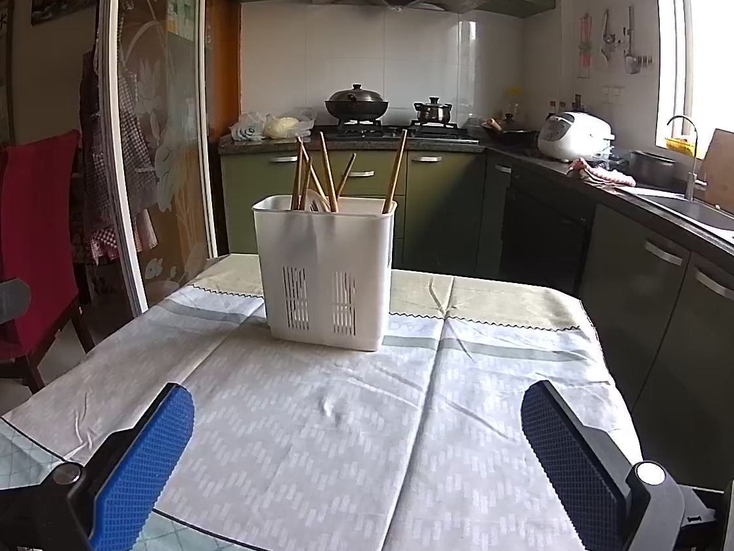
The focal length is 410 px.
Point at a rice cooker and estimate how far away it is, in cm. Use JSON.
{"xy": [569, 136], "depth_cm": 136.6}
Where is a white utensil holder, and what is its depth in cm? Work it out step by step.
Location: (324, 263)
Edge pixels: (260, 266), (390, 275)
Span in the image = sqrt((390 - 260)**2 + (275 - 266)**2) = 130 px
True span ~ 13.8 cm
Depth = focal length * true span / span in the image = 410 * 13.8 / 130 = 43.5 cm
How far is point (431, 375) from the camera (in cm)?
40.0
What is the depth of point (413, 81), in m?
2.137
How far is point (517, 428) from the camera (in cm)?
32.5
